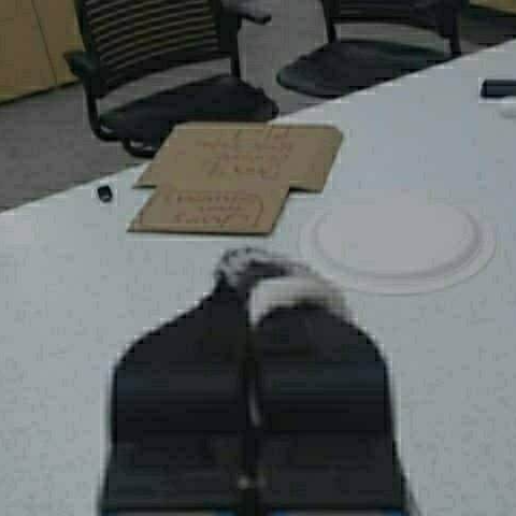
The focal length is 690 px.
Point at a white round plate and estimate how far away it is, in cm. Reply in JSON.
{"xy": [403, 242], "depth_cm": 73.2}
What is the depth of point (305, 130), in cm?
97.0
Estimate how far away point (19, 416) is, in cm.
58.6
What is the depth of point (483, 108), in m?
0.998
